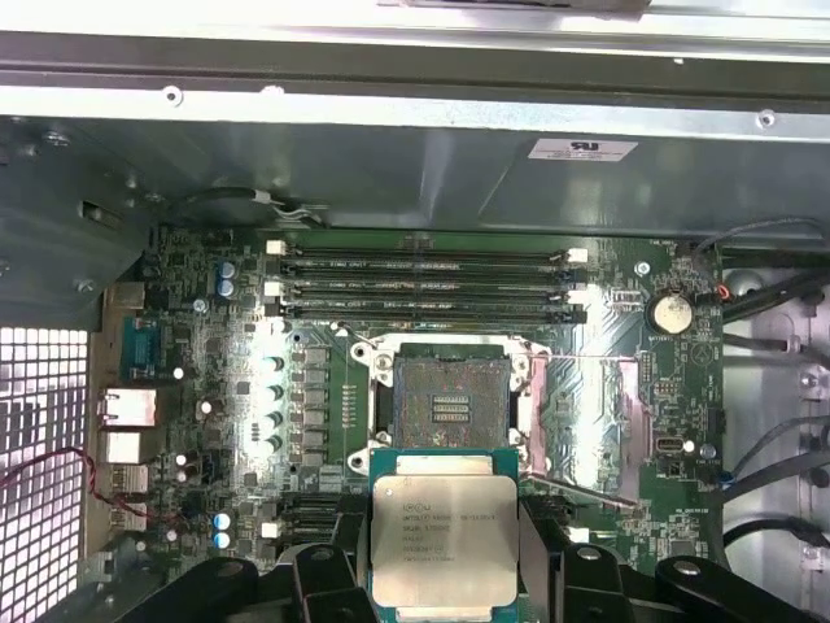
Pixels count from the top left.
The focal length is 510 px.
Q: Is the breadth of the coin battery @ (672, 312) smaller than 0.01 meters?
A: No.
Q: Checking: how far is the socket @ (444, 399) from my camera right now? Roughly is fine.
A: Roughly 26 centimeters from the viewpoint.
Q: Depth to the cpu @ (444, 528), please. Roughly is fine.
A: About 14 centimeters from the camera.
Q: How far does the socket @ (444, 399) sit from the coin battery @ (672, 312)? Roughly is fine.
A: About 13 centimeters apart.
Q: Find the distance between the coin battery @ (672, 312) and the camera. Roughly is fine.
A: The camera is 26 centimeters from the coin battery @ (672, 312).
